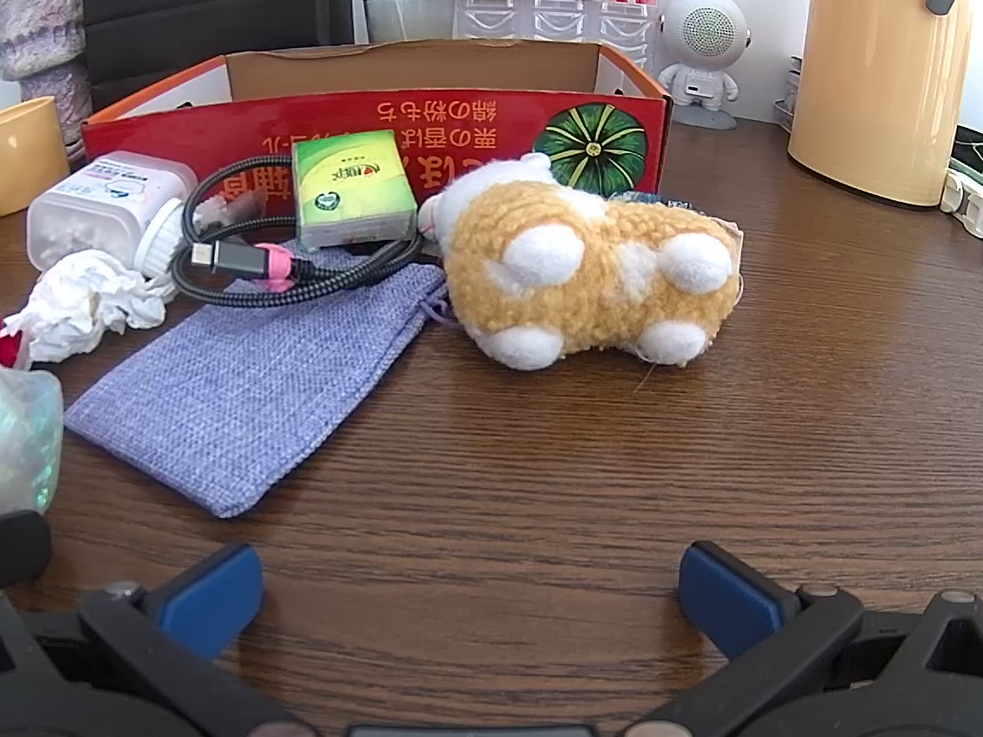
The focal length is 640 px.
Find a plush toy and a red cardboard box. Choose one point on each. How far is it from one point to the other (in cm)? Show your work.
Plush toy: at (554, 270), depth ≈ 18.9 cm
Red cardboard box: at (463, 102), depth ≈ 28.9 cm
Gap in the image plane ≈ 11.0 cm
Depth gap = 28.9 - 18.9 = 10.0 cm
Straight-line distance = √(gap in the image plane² + depth gap²) = √(11.0² + 10.0²) = 14.9 cm
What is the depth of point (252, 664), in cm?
13.5
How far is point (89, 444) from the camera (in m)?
0.193
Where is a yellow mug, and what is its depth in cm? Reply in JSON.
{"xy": [7, 157], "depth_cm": 36.9}
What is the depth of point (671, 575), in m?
0.155
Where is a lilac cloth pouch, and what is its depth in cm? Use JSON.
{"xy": [237, 394], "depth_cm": 20.3}
